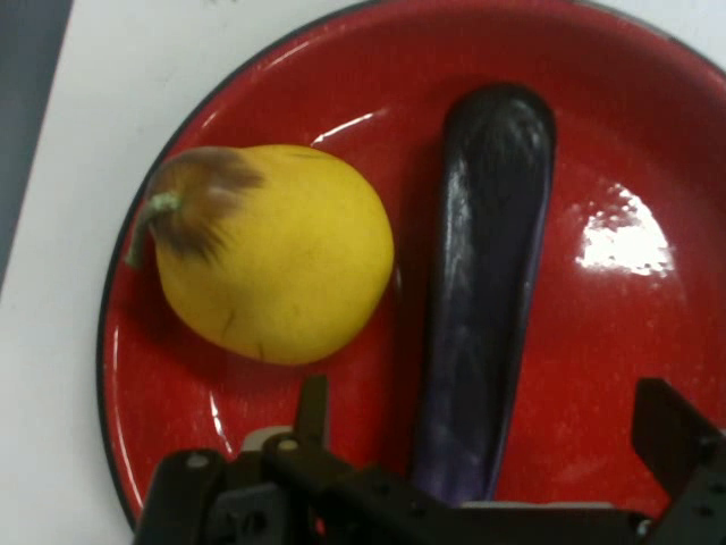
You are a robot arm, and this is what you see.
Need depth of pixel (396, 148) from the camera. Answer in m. 0.27
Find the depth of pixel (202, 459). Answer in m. 0.12
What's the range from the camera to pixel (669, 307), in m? 0.25
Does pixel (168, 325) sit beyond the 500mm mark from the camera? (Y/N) N.
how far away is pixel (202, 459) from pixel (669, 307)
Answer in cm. 19
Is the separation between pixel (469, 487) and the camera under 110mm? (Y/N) N.
